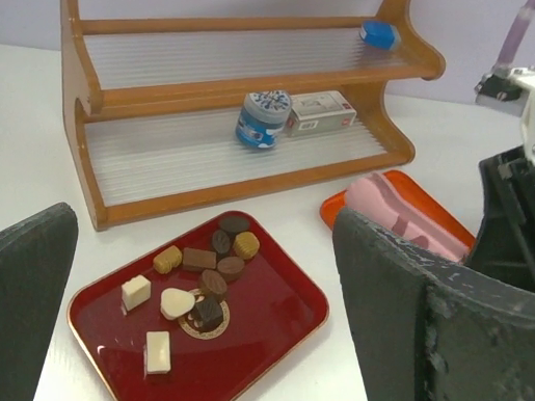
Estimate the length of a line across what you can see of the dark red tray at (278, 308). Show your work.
True span ~ 23.9 cm
Edge pixels: (100, 375), (299, 268)
Span in the image = sqrt((299 - 100)**2 + (375 - 268)**2) = 226 px
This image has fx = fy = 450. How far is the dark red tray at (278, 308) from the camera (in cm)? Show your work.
Depth = focal length * true span / span in the image = 450 * 23.9 / 226 = 47.6 cm
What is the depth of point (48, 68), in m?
0.683
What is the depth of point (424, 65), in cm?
62.2
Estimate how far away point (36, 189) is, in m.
0.526
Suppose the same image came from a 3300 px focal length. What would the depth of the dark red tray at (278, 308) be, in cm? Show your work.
Depth = focal length * true span / span in the image = 3300 * 23.9 / 226 = 349.0 cm
